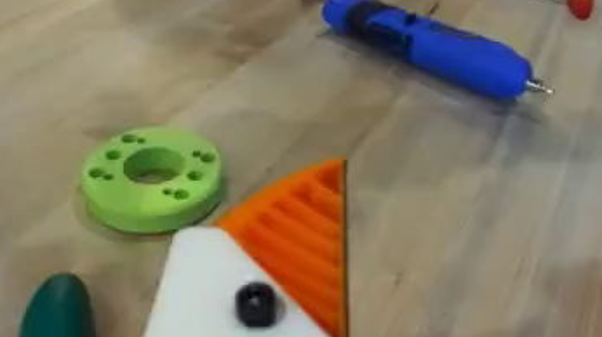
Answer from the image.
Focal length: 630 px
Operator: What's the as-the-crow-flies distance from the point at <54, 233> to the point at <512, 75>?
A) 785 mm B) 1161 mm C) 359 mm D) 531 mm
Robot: C
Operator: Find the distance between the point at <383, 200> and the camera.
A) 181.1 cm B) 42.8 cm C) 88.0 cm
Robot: B
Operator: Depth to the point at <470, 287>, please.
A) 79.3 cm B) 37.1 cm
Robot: B
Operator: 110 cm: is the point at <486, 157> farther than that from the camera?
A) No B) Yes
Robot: A
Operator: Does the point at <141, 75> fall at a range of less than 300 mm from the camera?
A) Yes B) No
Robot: B
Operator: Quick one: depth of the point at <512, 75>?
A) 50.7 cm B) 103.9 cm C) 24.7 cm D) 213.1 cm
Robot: A
